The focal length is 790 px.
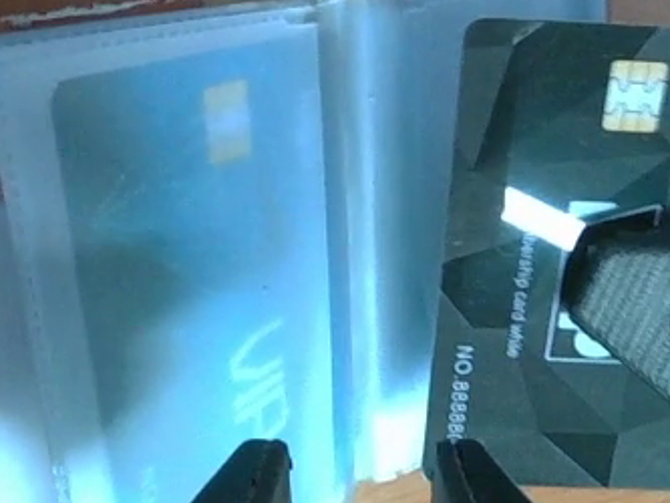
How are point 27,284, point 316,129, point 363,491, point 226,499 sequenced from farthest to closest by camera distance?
point 363,491 > point 316,129 > point 27,284 > point 226,499

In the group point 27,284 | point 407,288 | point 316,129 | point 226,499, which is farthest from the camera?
point 407,288

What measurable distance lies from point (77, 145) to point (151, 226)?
0.016m

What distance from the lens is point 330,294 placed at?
0.450 feet

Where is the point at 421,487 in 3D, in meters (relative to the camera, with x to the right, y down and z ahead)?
(0.020, 0.055, 0.188)

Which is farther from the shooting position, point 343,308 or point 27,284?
point 343,308

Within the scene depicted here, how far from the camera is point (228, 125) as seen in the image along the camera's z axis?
0.370ft

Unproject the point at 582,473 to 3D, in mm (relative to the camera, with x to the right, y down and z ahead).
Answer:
(46, 41, 148)

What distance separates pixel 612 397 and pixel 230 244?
0.073 meters

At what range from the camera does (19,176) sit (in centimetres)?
9.7

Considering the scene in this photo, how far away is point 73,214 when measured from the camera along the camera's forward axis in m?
0.103

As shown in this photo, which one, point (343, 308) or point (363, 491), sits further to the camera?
point (363, 491)

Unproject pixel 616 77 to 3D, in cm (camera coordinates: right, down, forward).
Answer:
(4.2, -2.6, 11.6)

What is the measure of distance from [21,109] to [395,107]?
0.063 m

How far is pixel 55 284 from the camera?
10.5cm

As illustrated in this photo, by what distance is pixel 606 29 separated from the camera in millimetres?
113

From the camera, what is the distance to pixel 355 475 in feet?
0.515

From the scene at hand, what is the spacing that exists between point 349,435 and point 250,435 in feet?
0.083

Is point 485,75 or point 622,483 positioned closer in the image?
point 485,75

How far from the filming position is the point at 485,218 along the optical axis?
0.416 feet

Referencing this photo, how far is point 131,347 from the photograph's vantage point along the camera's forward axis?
0.374 ft

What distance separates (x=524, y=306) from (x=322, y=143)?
0.143 feet
